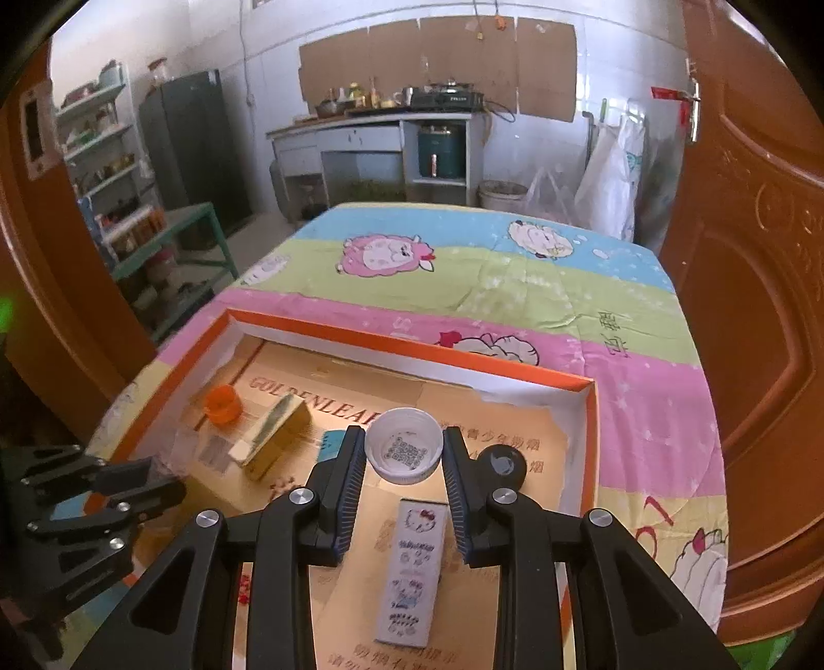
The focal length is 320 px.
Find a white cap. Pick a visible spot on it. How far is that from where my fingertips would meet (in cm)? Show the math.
Where the fingertips would meet: at (409, 440), depth ~ 12.9 cm
White cap: at (405, 446), depth ~ 11.8 cm
Ahead = object depth - fingertip depth = 11.8 - 12.9 = -1.1 cm
Right of the fingertips ~ -0.2 cm
Down from the fingertips ~ -0.1 cm
Distance = sqrt(ahead**2 + right**2 + down**2) = sqrt((-1.1)**2 + (-0.2)**2 + (-0.1)**2) = 1.1 cm
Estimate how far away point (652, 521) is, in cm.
13.1
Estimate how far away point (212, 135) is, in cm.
171.8
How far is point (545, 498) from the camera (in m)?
0.150
